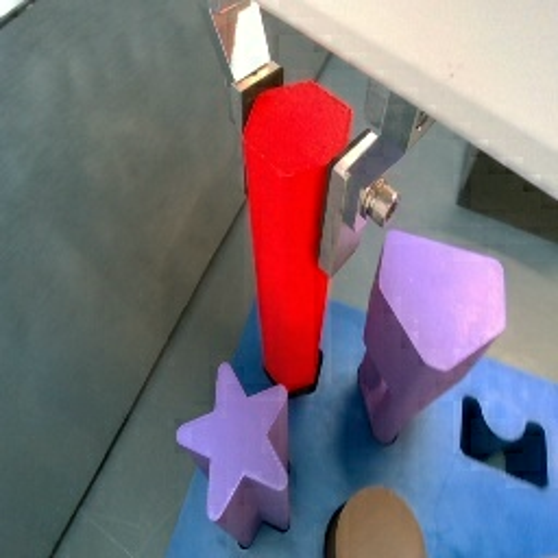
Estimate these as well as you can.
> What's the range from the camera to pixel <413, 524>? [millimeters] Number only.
155
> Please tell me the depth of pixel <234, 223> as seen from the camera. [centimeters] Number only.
36.9
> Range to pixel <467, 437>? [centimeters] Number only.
24.9
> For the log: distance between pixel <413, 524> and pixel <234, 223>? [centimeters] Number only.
27.2
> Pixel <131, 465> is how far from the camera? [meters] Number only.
0.269
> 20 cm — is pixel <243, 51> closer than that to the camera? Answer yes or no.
yes
